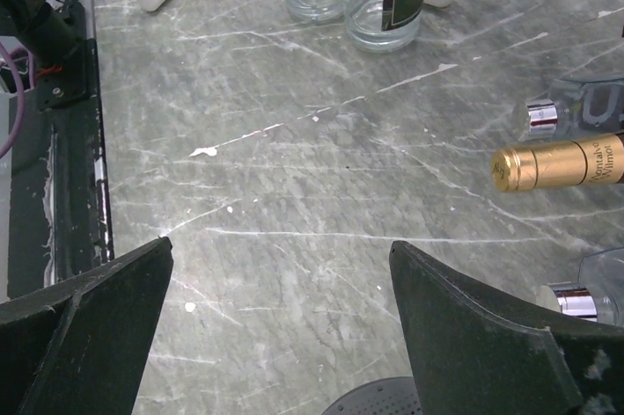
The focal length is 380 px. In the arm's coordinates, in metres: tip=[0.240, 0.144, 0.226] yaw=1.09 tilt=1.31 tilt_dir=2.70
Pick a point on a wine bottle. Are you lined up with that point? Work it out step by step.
Wine bottle: at (611, 157)
Where the gripper would land if lowered straight down: (322, 323)
Offset right in the picture ≈ 0.177 m
Offset up in the picture ≈ 0.067 m
Picture right, in the arm's axes = (cos(yaw), sin(yaw)) = (cos(1.09), sin(1.09)) = (0.462, 0.887)
Picture up, in the arm's axes = (-sin(yaw), cos(yaw)) = (-0.887, 0.462)
Move = offset right * picture right + offset up * picture up = 0.177 * (0.462, 0.887) + 0.067 * (-0.887, 0.462) = (0.022, 0.188) m
Target = tip + move = (0.240, 0.144) + (0.022, 0.188) = (0.262, 0.332) m
Distance to move = sqrt(0.022^2 + 0.188^2) = 0.189 m
Lined up (within 0.02 m)? 0.189 >= 0.02, so no
